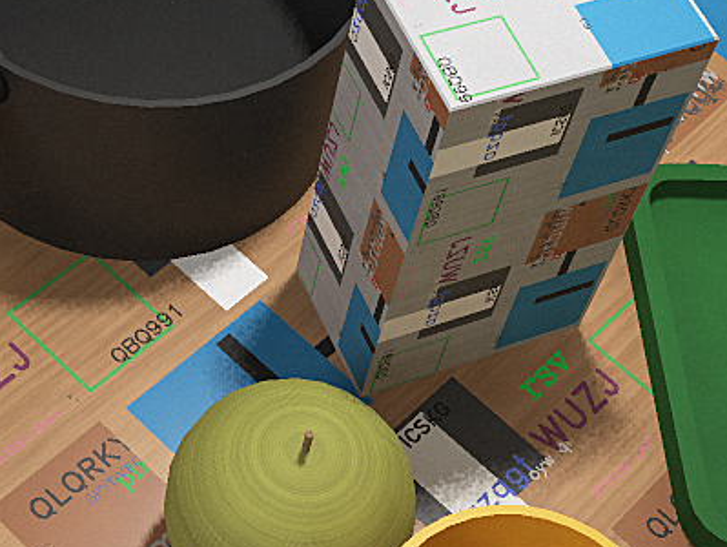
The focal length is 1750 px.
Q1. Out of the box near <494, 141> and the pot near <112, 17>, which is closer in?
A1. The box

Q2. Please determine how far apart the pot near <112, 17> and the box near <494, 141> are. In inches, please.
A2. 9.6 in

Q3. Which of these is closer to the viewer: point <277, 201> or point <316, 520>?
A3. Point <316, 520>

